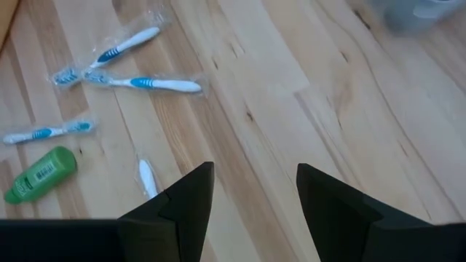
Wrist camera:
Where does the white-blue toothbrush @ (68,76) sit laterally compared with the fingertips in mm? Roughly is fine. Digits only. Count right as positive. -235
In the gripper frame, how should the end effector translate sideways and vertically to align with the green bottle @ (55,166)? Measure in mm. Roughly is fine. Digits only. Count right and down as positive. (-232, 85)
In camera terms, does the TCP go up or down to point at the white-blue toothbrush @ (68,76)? up
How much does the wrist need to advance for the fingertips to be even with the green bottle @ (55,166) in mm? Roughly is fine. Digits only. 160
